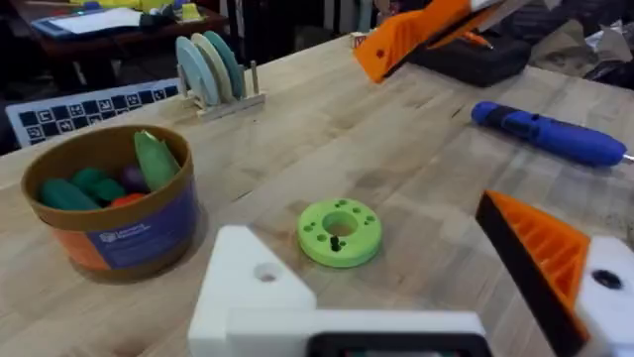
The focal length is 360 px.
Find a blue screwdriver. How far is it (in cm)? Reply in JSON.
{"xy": [550, 134], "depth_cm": 51.5}
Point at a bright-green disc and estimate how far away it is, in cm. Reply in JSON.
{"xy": [339, 230], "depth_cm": 39.4}
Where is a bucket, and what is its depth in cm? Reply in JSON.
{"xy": [114, 209], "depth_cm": 28.1}
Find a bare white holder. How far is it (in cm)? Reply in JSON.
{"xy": [253, 283], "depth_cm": 10.6}
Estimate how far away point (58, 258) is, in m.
0.365
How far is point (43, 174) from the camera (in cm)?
32.9
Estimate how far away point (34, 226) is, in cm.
40.1
